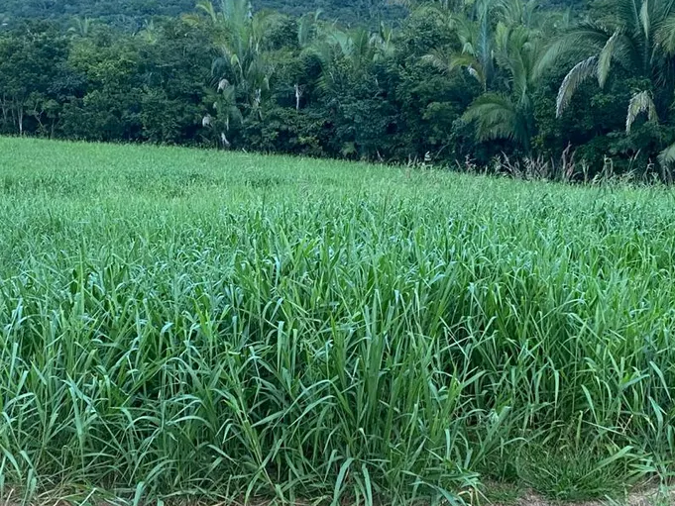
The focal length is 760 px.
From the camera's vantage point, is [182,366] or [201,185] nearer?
[182,366]

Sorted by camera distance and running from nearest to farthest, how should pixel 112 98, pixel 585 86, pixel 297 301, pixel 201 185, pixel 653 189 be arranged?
pixel 297 301 < pixel 653 189 < pixel 201 185 < pixel 585 86 < pixel 112 98

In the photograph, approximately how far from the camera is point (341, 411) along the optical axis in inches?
119

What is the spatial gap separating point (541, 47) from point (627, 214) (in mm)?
14511

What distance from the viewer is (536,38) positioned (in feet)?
69.8

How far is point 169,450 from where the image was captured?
9.63 feet

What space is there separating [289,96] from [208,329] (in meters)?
26.6

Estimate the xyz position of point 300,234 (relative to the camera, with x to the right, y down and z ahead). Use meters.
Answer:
(-0.24, -0.12, 5.03)

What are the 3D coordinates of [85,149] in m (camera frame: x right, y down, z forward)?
(-7.95, -3.28, 24.10)

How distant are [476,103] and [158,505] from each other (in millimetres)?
19696

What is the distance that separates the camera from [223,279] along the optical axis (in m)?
3.73

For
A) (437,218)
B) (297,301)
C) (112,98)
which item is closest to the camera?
(297,301)

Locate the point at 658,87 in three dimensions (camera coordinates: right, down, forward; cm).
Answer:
(770, -397, 1804)

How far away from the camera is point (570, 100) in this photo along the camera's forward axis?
18.8 m

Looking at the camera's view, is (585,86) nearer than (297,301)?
No

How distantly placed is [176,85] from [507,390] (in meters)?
28.9

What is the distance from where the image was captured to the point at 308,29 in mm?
32389

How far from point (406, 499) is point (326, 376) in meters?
0.59

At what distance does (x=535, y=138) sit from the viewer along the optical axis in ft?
68.3

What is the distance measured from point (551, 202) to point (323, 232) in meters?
3.77

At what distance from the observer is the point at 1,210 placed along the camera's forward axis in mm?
8025

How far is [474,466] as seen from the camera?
307cm

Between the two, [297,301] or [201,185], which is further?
[201,185]
